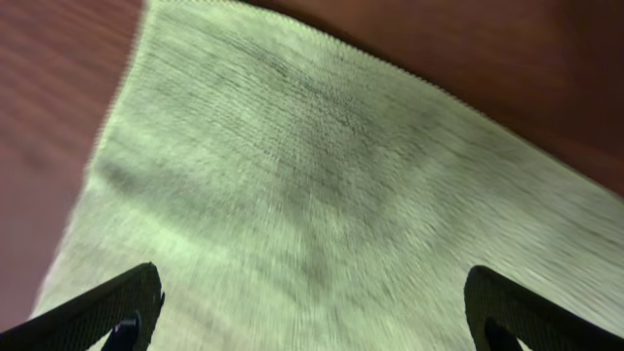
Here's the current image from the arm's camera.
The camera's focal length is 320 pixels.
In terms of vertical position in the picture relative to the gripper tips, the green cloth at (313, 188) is further up.
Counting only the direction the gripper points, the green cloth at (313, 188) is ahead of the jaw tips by 7.8 cm.
